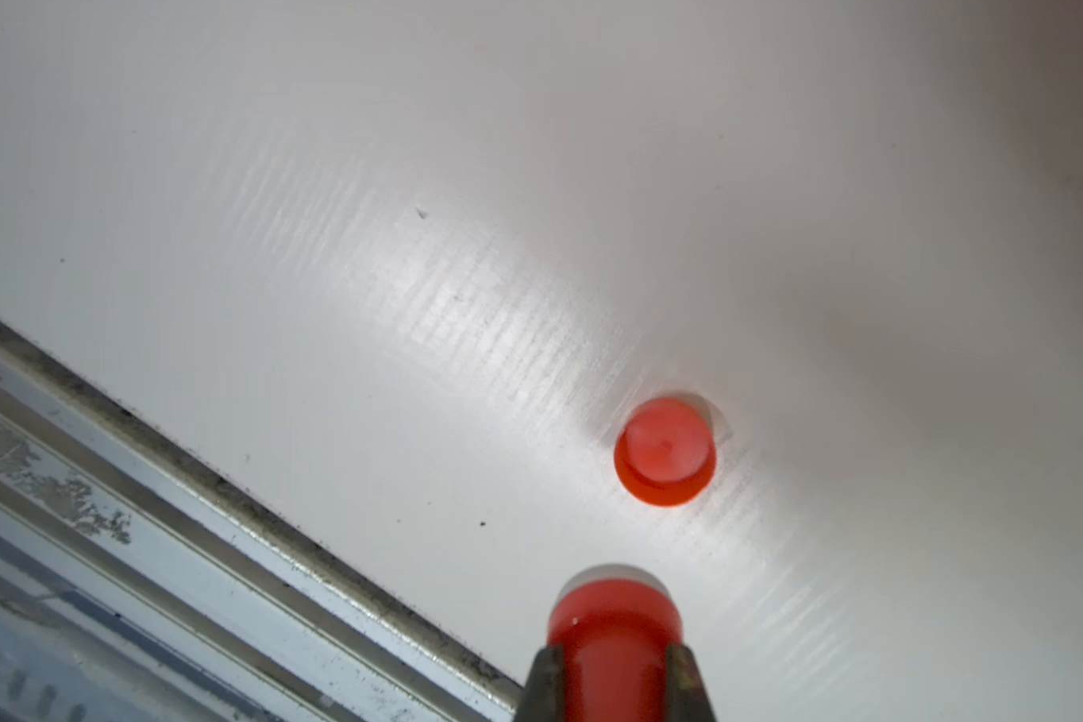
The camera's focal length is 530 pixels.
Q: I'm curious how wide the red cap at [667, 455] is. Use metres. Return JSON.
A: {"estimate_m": 0.026}
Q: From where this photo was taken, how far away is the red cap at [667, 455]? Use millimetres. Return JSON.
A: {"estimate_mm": 142}
